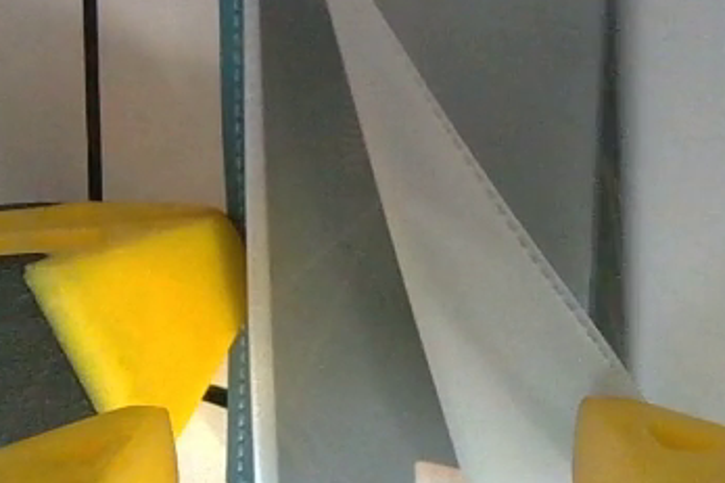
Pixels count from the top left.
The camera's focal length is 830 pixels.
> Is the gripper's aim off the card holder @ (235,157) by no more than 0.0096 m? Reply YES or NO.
NO.
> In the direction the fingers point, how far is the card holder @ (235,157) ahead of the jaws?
Around 5.8 cm forward.
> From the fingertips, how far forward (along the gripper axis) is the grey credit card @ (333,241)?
3.5 cm ahead.
